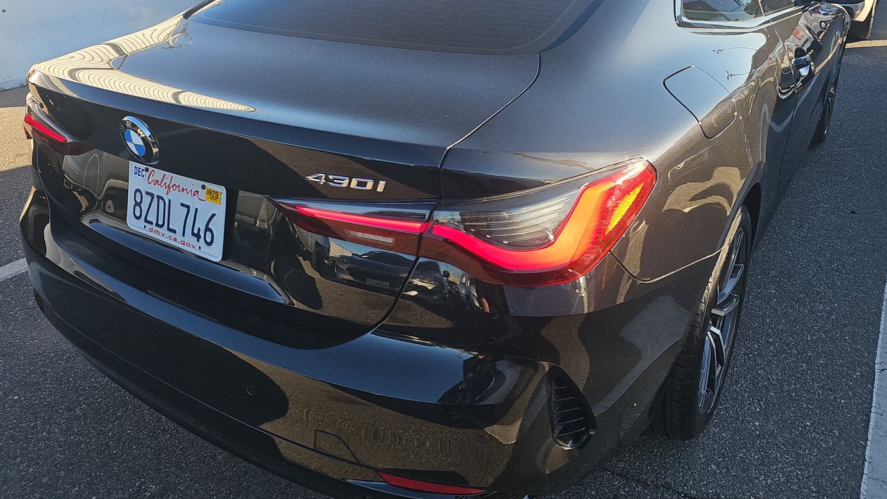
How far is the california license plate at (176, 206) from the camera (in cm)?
135.4
